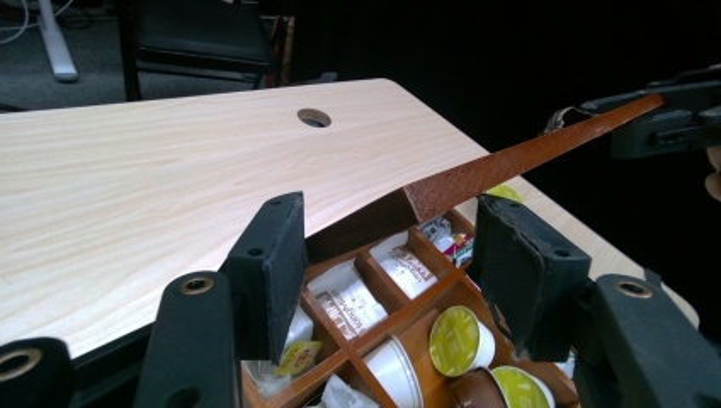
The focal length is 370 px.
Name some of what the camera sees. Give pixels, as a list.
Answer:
- lid [529,157]

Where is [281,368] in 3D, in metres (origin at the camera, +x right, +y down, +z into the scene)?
(-0.050, 0.103, 0.232)

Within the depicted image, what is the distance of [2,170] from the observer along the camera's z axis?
0.311m

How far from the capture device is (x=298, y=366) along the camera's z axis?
0.244 meters

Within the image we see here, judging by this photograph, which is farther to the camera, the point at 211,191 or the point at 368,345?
the point at 211,191

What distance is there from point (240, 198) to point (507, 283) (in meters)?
0.333

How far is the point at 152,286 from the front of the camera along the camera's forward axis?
0.915 feet

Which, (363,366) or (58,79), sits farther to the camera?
(58,79)

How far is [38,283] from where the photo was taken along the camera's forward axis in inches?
10.05

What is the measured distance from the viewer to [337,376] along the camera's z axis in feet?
0.772

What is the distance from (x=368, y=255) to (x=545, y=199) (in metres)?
0.380

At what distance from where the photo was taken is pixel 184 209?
340mm

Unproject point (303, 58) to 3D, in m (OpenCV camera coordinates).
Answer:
(-0.270, -0.690, 1.742)

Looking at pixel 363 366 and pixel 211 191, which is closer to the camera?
pixel 363 366

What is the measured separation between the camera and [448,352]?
0.289 m

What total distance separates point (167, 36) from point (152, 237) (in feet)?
3.003

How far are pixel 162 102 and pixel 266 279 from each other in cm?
45.8

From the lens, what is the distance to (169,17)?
1.081m
